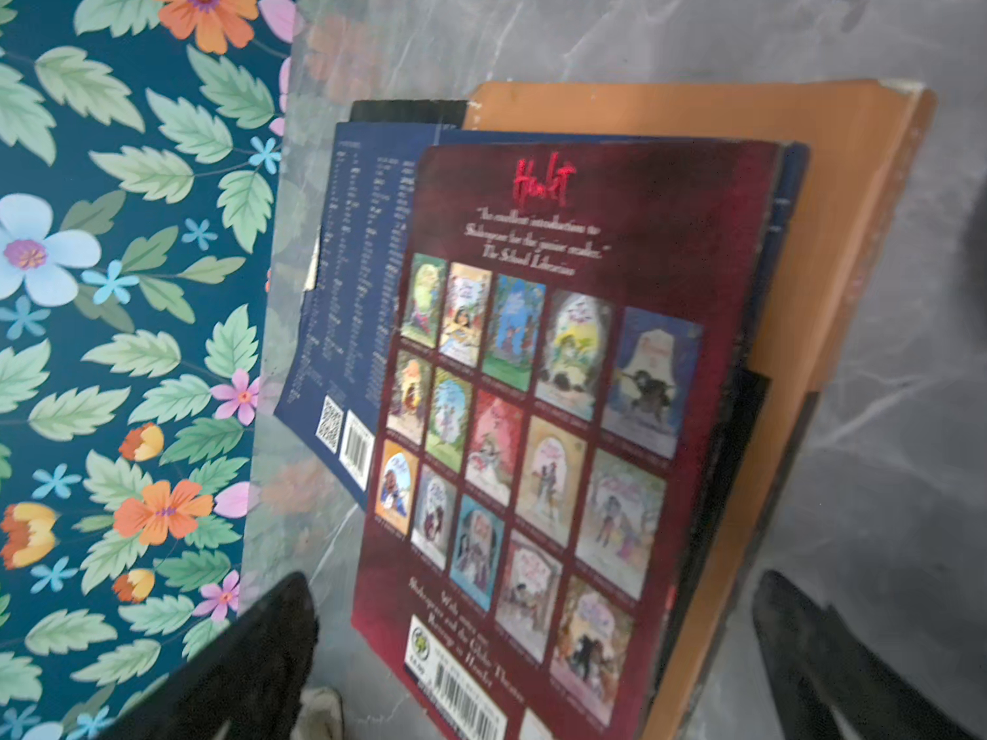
Supposing the image were spun a quarter turn twice, would the blue book near [363, 300] lie to the left or right of the dark red book near [552, 404]?
right
Should the gripper head left in the camera's view if it wants to get sideways closer to the orange-brown book near [826, 198]?
no
Suppose the dark red book near [552, 404] is pushed on its right side, camera view. Does it slide toward the orange-brown book near [826, 198]?
no
If the orange-brown book near [826, 198] were picked up and set down right beside the blue book near [363, 300], would it have moved mostly toward the camera or away from the camera?
away from the camera
